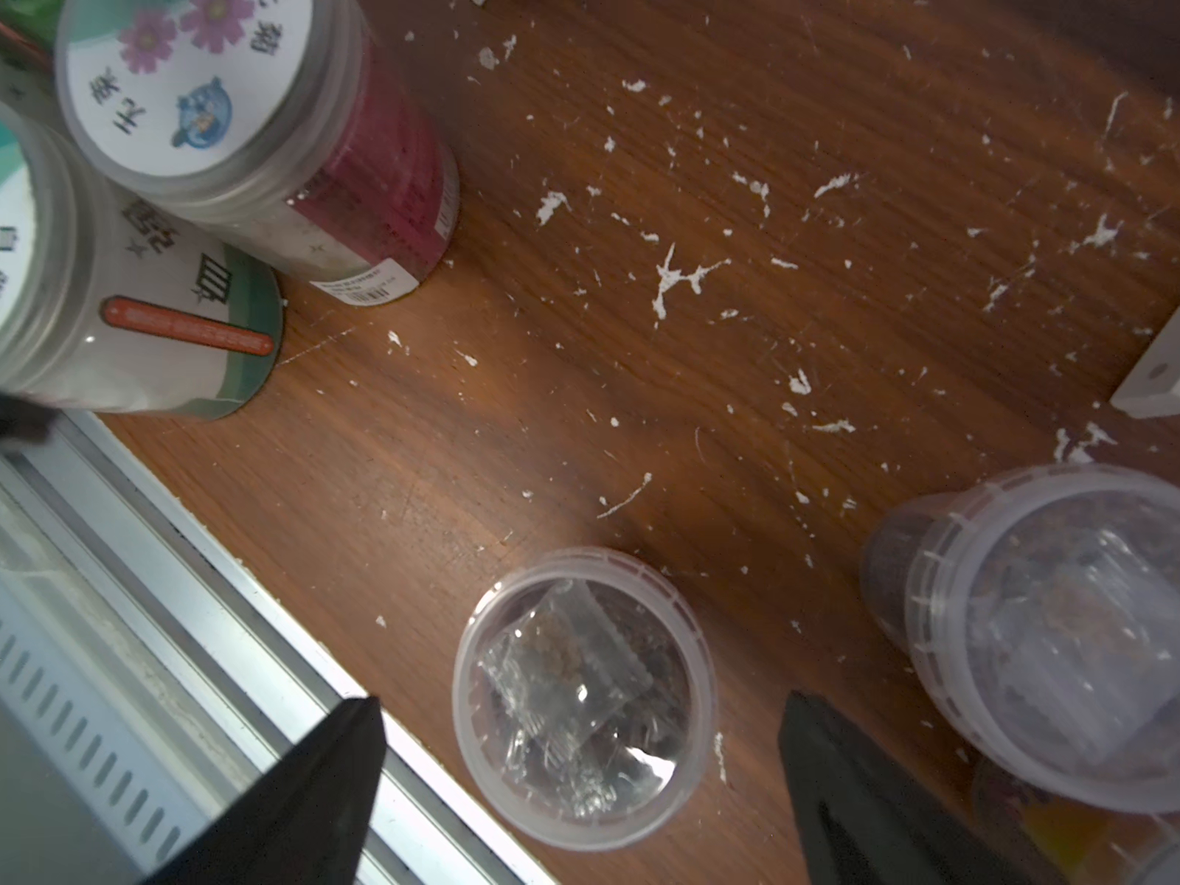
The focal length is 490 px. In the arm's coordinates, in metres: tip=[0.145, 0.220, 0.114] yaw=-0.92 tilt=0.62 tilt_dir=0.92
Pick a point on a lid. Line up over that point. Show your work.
Lid: at (178, 75)
Where the gripper would land: (612, 669)
Offset right in the picture ≈ -0.112 m
Offset up in the picture ≈ 0.147 m
Picture right, in the arm's axes = (cos(yaw), sin(yaw)) = (cos(-0.92), sin(-0.92)) = (0.606, -0.796)
Picture up, in the arm's axes = (-sin(yaw), cos(yaw)) = (0.796, 0.606)
Move = offset right * picture right + offset up * picture up = -0.112 * (0.606, -0.796) + 0.147 * (0.796, 0.606) = (0.049, 0.178) m
New position = tip + move = (0.145, 0.220) + (0.049, 0.178) = (0.194, 0.398) m
Distance to move = sqrt(0.049^2 + 0.178^2) = 0.185 m
Lined up before moving (within 0.02 m)? 0.185 >= 0.02, so no
